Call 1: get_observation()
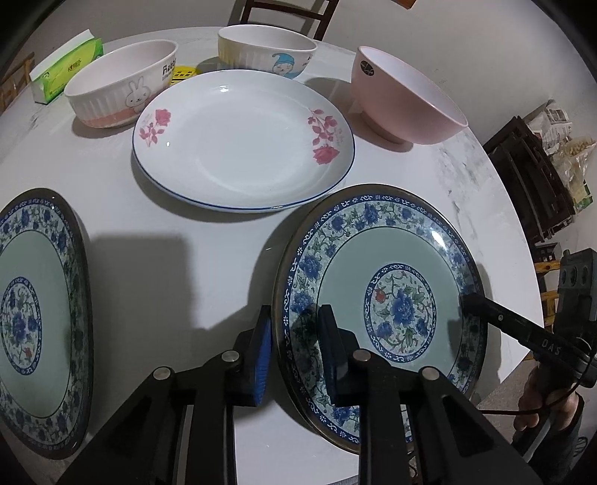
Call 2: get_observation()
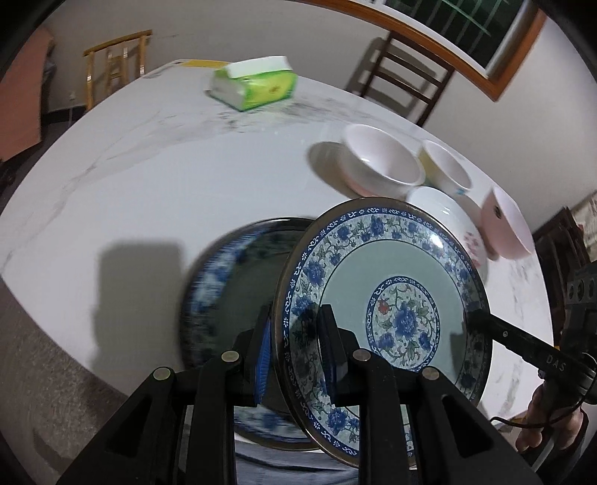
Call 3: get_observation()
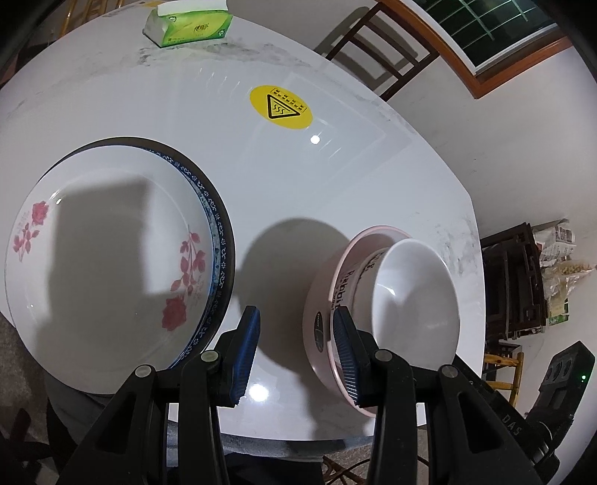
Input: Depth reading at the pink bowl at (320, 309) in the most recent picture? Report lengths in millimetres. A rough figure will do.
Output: 133
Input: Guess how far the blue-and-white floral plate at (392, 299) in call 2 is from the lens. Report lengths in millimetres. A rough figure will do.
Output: 150
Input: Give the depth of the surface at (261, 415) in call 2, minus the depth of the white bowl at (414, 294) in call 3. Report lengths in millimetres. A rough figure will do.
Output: -54
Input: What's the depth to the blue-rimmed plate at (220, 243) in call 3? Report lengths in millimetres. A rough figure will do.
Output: 161
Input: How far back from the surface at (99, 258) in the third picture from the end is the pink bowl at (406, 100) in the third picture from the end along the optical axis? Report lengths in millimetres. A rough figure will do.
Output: 47
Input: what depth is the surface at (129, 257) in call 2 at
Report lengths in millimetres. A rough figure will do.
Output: 174
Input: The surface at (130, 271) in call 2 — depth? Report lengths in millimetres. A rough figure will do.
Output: 169
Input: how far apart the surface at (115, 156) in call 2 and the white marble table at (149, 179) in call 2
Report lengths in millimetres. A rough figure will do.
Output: 92
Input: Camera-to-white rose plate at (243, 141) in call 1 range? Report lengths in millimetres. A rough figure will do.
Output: 171
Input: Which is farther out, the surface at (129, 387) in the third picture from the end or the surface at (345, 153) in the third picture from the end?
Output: surface at (345, 153) in the third picture from the end
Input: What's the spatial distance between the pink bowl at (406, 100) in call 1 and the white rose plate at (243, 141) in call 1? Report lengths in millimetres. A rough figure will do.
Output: 149
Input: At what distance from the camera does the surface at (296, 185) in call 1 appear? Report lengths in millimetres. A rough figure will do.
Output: 159
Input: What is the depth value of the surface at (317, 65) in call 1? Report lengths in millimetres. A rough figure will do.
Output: 281
